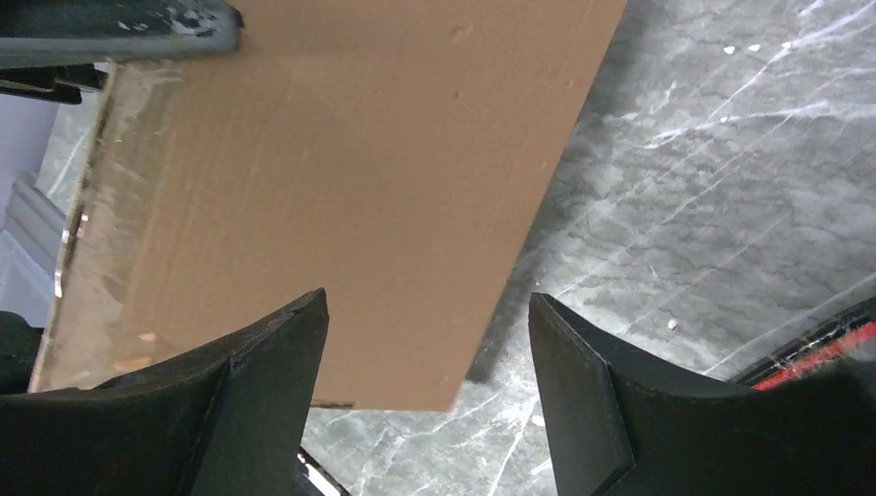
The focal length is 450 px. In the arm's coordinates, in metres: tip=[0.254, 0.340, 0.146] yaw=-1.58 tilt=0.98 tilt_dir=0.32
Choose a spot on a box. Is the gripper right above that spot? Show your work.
Box: pixel (330, 160)
Spot straight below the gripper: (535, 285)
Error right in the image ≈ -0.051 m
Error up in the image ≈ 0.056 m
Image right, in the arm's axes = (cos(yaw), sin(yaw)) = (cos(-1.58), sin(-1.58)) = (-0.009, -1.000)
Image up, in the arm's axes = (-sin(yaw), cos(yaw)) = (1.000, -0.009)
Move = error right × image right + error up × image up = -0.051 × (-0.009, -1.000) + 0.056 × (1.000, -0.009) = (0.056, 0.050) m
Goal = tip + move = (0.254, 0.340) + (0.056, 0.050) = (0.310, 0.390) m
Distance to move = √(0.056² + 0.050²) = 0.075 m
Lined up (within 0.02 m)? 0.075 ≥ 0.02, so no
